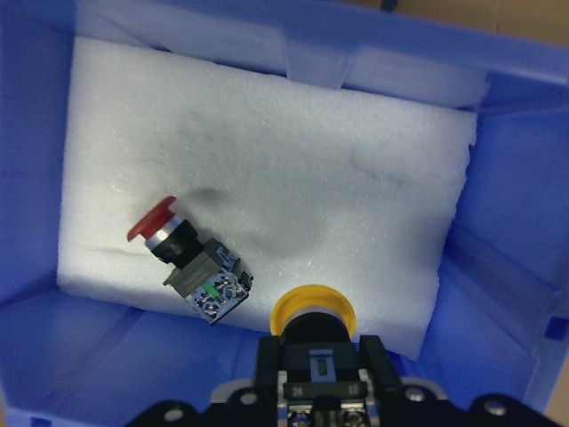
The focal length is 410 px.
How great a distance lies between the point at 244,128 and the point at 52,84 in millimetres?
120

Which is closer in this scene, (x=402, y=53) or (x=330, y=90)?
(x=402, y=53)

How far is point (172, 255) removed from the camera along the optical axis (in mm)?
249

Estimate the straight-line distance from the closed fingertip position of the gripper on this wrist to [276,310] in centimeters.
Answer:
3.6

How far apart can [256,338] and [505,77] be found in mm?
212

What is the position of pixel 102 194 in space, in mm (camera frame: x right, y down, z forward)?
(-123, -14, 275)

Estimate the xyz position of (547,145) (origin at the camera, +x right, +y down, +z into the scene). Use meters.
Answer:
(0.122, -0.033, 0.193)

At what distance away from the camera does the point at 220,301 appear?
25.6cm

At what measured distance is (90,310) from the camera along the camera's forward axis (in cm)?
27.7

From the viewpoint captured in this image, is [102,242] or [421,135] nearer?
[421,135]

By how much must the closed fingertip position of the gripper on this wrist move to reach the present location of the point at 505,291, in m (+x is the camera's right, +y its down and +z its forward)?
(0.095, -0.020, 0.042)

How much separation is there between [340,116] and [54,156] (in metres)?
0.18

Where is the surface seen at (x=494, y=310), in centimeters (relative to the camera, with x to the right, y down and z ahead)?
(10.6, 4.9, 21.1)

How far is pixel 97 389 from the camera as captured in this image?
211mm

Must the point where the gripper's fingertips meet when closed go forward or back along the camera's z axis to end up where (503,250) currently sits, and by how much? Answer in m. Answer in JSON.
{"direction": "forward", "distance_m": 0.053}

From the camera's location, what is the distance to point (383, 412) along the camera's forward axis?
117mm

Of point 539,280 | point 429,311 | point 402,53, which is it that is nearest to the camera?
point 402,53

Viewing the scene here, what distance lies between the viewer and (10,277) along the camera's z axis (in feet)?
0.85

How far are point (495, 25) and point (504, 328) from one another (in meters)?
0.20

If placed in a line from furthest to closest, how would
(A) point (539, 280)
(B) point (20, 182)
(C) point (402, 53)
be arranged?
(B) point (20, 182), (A) point (539, 280), (C) point (402, 53)

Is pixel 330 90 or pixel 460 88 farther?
pixel 330 90

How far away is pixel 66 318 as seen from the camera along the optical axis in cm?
26.5

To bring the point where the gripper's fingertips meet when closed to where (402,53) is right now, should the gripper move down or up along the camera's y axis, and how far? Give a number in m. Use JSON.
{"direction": "up", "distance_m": 0.117}

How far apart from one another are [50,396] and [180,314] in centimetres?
10.1

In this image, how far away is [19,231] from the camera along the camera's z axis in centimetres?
25.6

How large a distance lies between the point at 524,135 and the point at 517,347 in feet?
0.35

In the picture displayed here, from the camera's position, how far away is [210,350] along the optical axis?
0.857 ft
